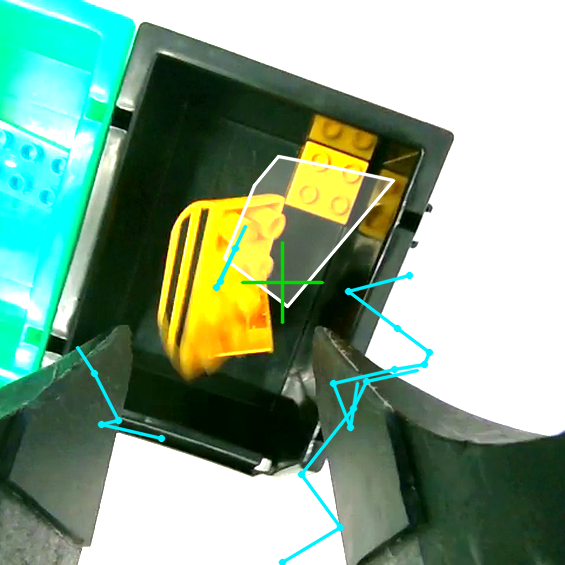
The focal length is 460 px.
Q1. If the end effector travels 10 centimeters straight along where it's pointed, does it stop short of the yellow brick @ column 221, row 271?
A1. nope

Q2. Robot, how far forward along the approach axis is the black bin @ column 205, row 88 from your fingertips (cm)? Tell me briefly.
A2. The black bin @ column 205, row 88 is 9.7 centimeters ahead.

